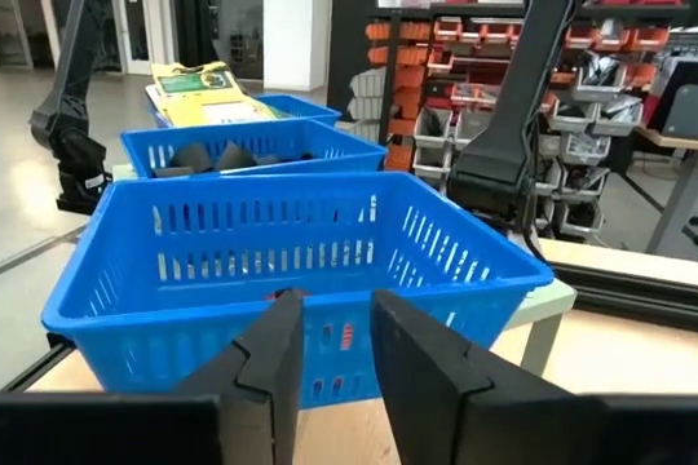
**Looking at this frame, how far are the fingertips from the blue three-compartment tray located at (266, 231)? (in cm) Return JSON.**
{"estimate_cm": 11.7}

